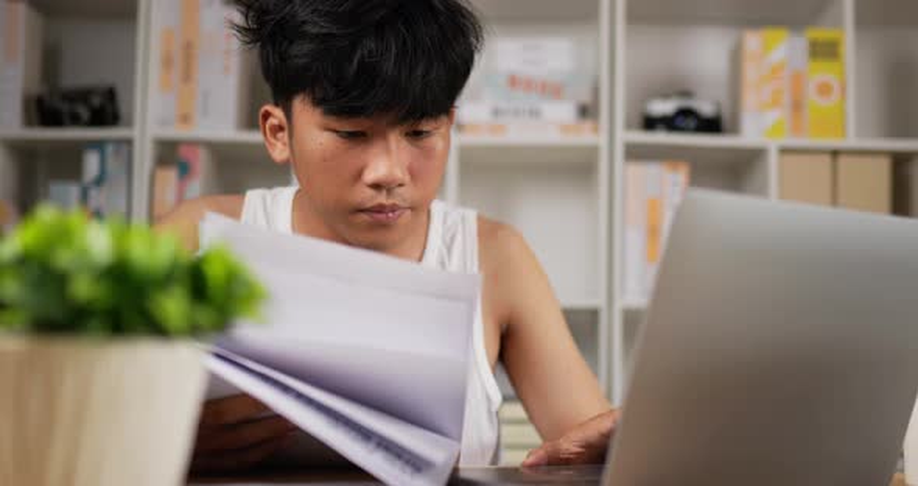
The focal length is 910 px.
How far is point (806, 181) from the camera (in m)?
2.291
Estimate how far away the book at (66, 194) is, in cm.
231.6
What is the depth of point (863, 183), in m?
2.285
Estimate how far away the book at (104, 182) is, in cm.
228.9
